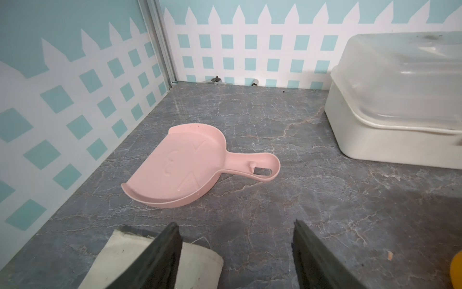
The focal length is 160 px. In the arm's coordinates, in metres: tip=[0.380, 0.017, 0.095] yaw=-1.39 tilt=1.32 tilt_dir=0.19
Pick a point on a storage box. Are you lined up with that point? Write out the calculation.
Storage box: pixel (393, 104)
Spot straight below the gripper: (236, 272)
Gap right in the image ≈ 0.183 m
Gap up in the image ≈ 0.124 m
Image right, in the arm's axes = (cos(yaw), sin(yaw)) = (cos(-1.39), sin(-1.39)) = (0.180, -0.984)
Image up, in the arm's axes = (-sin(yaw), cos(yaw)) = (0.984, 0.180)
Move = gap right × image right + gap up × image up = 0.183 × (0.180, -0.984) + 0.124 × (0.984, 0.180) = (0.155, -0.158) m
Target = tip + move = (0.380, 0.017) + (0.155, -0.158) = (0.535, -0.141) m
Length of the move = √(0.155² + (-0.158)²) = 0.221 m
Lined up (within 0.02 m)? 0.221 ≥ 0.02, so no
